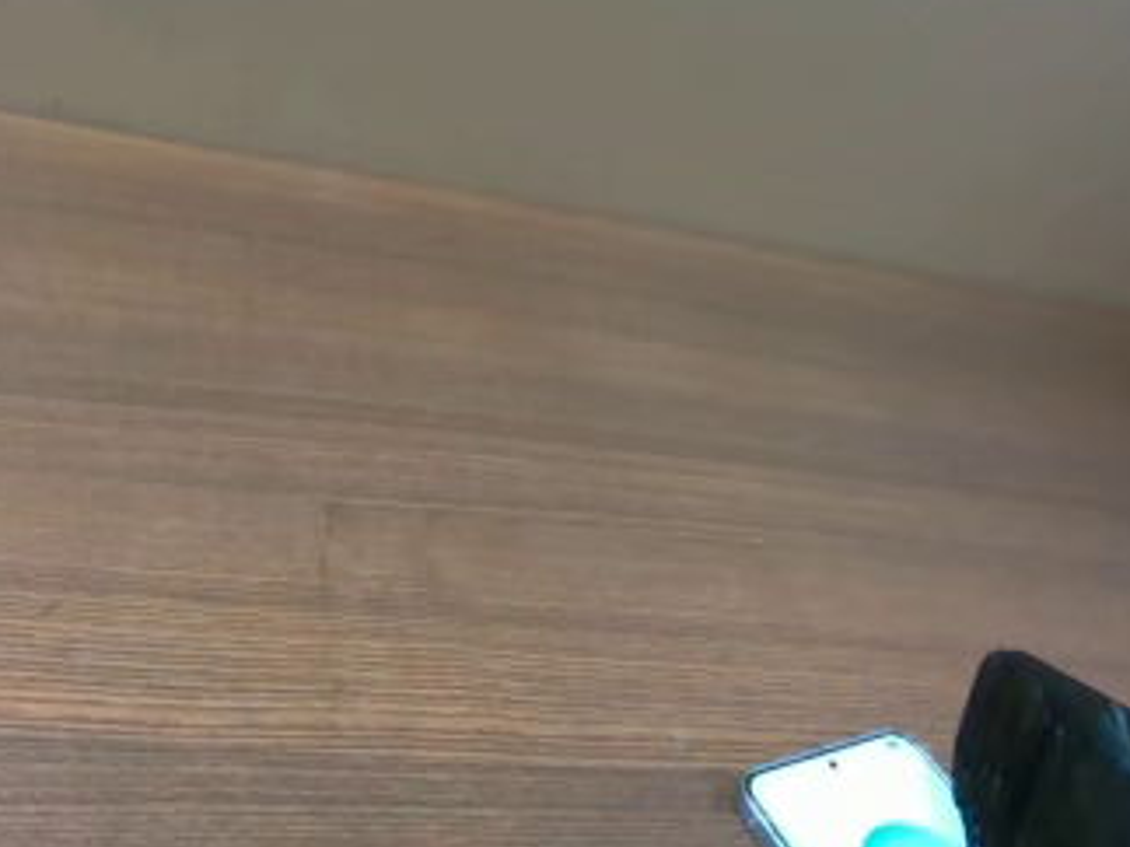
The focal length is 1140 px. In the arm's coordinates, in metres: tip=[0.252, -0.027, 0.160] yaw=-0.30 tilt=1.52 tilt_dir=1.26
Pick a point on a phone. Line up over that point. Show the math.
Phone: at (851, 806)
Spot straight below the gripper: below the image
Offset right in the image ≈ 0.170 m
Offset up in the image ≈ 0.148 m
Image right, in the arm's axes = (cos(yaw), sin(yaw)) = (cos(-0.30), sin(-0.30)) = (0.955, -0.296)
Image up, in the arm's axes = (-sin(yaw), cos(yaw)) = (0.296, 0.955)
Move = offset right · image right + offset up · image up = 0.170 · (0.955, -0.296) + 0.148 · (0.296, 0.955) = (0.206, 0.091) m
Target = tip + move = (0.252, -0.027) + (0.206, 0.091) = (0.458, 0.064) m
Length of the move = √(0.206² + 0.091²) = 0.225 m
Lined up already (within 0.02 m)? 0.225 ≥ 0.02, so no
